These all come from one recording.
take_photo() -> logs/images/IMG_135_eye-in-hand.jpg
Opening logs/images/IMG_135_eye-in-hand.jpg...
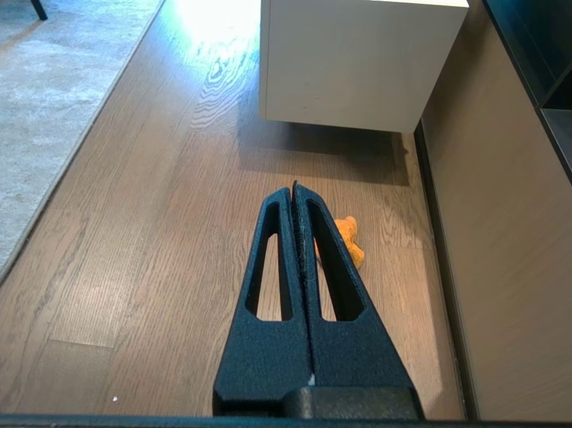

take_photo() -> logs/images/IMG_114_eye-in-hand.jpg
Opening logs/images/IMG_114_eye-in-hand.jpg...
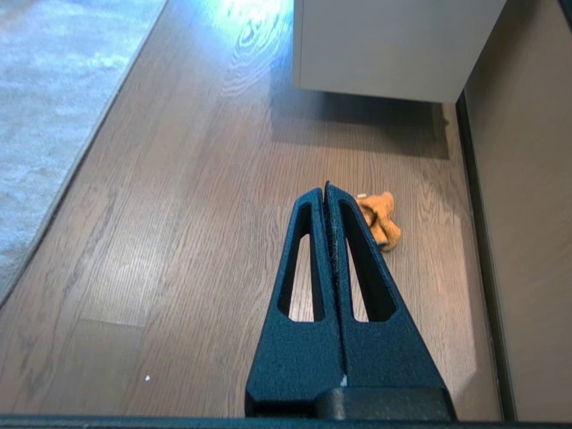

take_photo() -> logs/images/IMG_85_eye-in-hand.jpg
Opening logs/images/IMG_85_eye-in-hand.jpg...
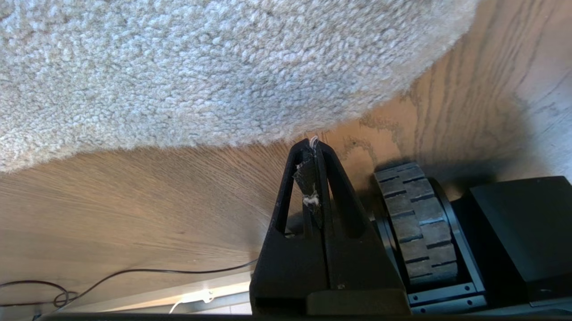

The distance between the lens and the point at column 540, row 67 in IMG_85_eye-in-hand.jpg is 27cm.
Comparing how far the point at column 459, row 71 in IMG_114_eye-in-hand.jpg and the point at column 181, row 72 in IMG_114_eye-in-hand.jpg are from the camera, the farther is the point at column 181, row 72 in IMG_114_eye-in-hand.jpg.
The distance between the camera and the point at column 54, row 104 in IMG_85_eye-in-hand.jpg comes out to 17cm.
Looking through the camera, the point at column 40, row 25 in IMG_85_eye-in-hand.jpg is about 13cm away.
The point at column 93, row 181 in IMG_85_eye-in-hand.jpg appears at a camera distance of 28cm.
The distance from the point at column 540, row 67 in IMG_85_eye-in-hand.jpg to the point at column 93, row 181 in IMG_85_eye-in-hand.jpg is 44cm.
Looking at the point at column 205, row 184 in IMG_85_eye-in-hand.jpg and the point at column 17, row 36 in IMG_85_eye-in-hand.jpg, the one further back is the point at column 205, row 184 in IMG_85_eye-in-hand.jpg.
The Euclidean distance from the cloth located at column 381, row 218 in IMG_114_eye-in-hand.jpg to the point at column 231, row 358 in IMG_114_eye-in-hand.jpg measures 39cm.
